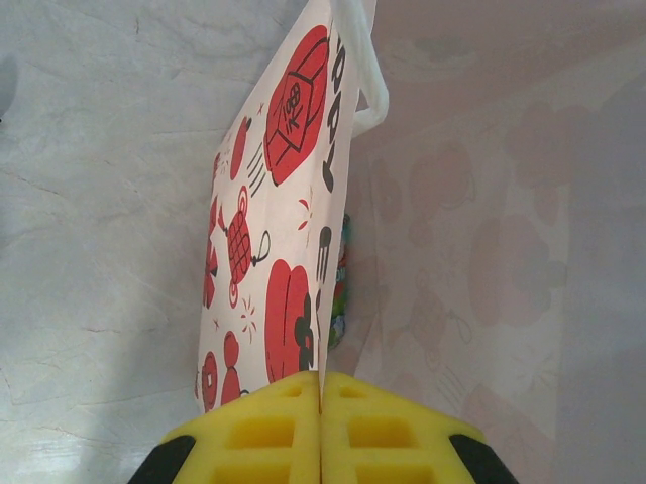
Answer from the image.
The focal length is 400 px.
i need the depth for the bag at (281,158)
In centimetres, please. Roughly is fine. Leave out the unit.
=> 13
Is the bag on the left or right of the gripper as seen in the photo?
=> left
